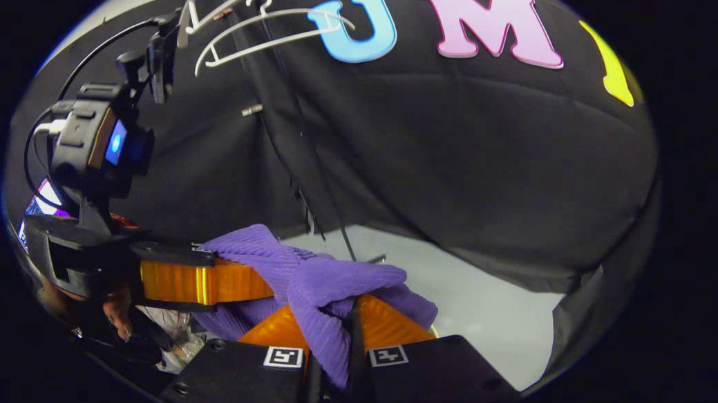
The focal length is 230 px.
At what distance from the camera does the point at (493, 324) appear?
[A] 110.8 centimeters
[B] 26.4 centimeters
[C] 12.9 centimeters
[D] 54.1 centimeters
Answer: D
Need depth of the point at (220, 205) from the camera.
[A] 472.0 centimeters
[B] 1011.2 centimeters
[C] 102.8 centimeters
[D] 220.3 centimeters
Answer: C
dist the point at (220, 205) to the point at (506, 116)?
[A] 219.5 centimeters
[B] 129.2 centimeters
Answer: B
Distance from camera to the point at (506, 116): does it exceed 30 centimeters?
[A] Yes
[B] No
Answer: A
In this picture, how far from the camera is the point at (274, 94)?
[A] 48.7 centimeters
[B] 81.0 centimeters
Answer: B
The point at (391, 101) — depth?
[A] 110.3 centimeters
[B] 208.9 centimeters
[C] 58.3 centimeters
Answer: C
